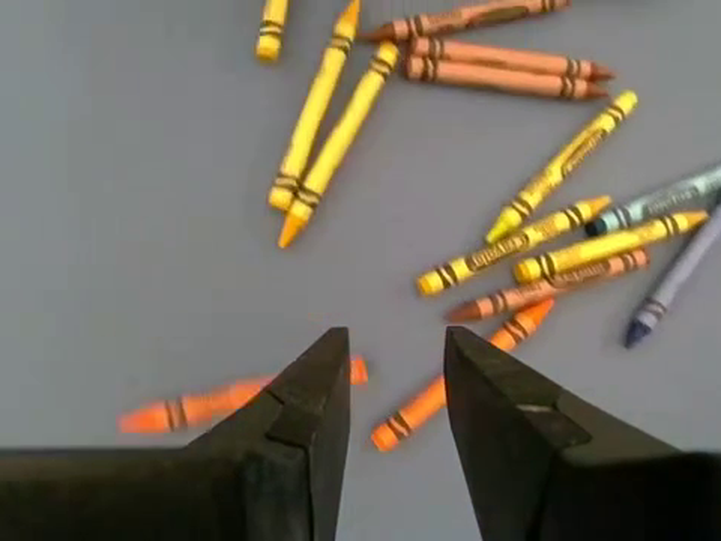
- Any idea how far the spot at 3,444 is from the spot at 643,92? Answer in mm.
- 298 millimeters
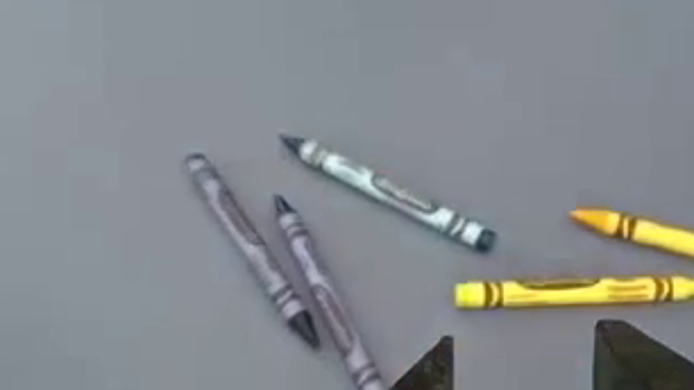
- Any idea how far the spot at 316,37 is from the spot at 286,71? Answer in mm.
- 23 millimeters
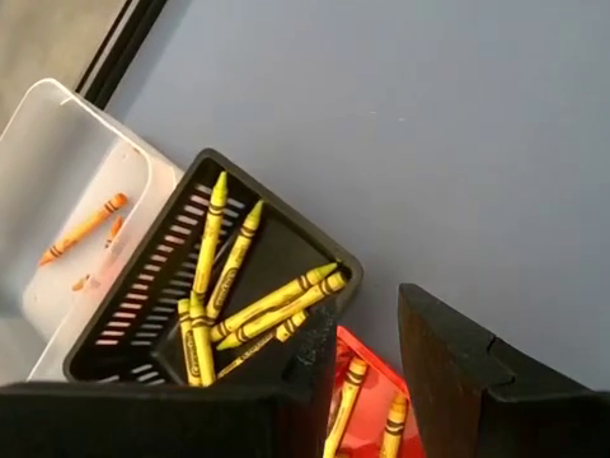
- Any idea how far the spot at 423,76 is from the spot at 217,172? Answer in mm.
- 129 millimeters
